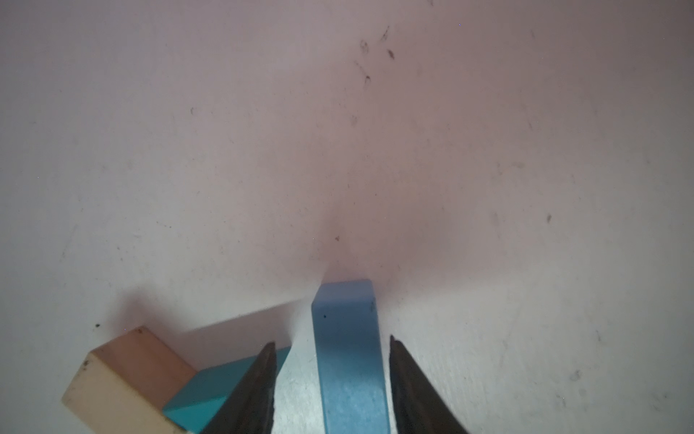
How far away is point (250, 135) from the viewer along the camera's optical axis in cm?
13.9

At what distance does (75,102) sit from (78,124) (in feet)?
0.04

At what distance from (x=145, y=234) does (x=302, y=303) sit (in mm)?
101

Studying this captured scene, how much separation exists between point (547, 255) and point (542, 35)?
0.354 ft

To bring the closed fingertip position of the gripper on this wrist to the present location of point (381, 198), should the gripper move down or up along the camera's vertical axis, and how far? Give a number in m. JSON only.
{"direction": "up", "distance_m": 0.060}

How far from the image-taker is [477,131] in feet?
0.43

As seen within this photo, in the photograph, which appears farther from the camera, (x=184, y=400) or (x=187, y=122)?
(x=187, y=122)

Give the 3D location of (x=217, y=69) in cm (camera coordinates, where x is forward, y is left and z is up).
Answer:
(14.2, 6.9, 8.0)

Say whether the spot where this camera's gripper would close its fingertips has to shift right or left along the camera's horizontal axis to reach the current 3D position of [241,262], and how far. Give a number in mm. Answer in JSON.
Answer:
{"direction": "left", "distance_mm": 55}

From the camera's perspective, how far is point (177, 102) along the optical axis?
143 millimetres

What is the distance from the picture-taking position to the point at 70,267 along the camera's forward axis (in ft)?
0.49

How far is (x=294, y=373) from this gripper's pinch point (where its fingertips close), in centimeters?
5.7

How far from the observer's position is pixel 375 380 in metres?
0.09

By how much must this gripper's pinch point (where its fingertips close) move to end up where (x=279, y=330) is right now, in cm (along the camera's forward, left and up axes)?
(4.1, 3.2, -0.9)

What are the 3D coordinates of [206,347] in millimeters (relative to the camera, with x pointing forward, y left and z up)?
(140, 75, -70)

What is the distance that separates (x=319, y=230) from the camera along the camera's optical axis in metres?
0.14

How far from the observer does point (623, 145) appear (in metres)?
0.13

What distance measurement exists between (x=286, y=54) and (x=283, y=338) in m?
0.15

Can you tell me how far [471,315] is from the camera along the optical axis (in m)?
0.13

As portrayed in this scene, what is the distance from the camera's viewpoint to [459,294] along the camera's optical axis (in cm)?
13.1

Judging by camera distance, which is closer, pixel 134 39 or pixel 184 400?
pixel 184 400

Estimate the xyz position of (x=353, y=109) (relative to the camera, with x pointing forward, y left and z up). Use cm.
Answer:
(13.5, -0.9, 5.6)

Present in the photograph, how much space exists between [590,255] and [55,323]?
310mm

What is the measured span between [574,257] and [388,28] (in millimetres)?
151
